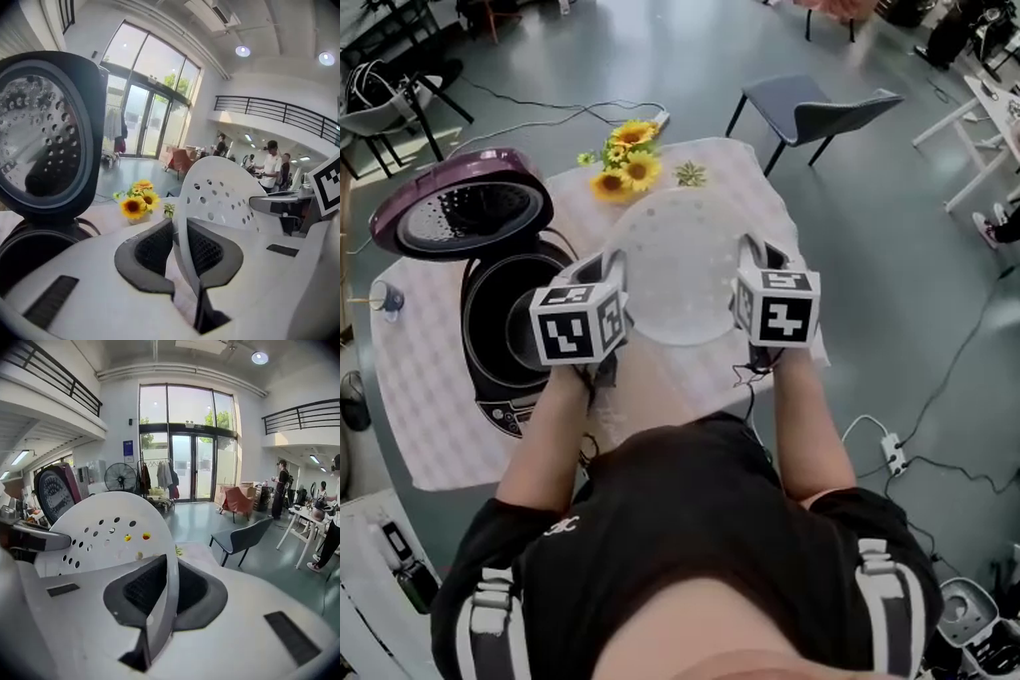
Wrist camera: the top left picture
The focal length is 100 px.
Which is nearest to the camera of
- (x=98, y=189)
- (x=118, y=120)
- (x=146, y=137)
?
(x=98, y=189)

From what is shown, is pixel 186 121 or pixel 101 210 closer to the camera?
pixel 101 210

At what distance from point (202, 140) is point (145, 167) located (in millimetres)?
3294

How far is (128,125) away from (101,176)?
1794 mm

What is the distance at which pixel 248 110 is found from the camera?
10.022 feet

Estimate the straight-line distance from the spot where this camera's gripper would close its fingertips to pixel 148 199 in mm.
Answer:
292

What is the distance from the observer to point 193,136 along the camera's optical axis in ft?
14.04

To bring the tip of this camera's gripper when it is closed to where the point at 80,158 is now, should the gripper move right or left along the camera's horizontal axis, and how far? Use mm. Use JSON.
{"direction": "left", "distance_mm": 143}

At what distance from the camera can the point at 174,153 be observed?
2545 mm

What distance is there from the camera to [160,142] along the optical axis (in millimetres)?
3761

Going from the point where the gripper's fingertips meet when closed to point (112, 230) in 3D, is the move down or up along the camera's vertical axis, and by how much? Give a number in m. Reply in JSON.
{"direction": "down", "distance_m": 0.180}

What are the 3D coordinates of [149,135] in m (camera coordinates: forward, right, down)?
(3.419, -0.718, -1.229)

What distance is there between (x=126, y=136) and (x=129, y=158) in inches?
33.60

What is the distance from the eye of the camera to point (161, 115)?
3347mm

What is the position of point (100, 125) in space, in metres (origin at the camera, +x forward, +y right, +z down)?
(0.115, -0.094, -0.059)

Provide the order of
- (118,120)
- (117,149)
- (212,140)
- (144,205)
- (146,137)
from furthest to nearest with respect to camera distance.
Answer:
(212,140) → (146,137) → (117,149) → (118,120) → (144,205)

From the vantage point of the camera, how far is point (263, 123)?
2.66m

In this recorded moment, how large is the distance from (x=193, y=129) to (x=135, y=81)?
2797 millimetres

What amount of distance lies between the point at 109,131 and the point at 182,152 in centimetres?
188.4

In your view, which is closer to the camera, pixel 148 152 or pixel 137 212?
pixel 137 212

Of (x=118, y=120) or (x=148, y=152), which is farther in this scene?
(x=148, y=152)

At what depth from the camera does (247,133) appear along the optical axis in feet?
12.96

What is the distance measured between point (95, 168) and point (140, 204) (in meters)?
0.25

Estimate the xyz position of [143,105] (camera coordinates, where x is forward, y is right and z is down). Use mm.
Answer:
(2845, -849, -2058)

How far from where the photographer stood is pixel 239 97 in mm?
3180

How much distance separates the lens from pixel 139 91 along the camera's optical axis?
255.9 centimetres

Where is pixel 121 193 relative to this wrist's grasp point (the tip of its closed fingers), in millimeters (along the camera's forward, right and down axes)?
(276, -209, 43)
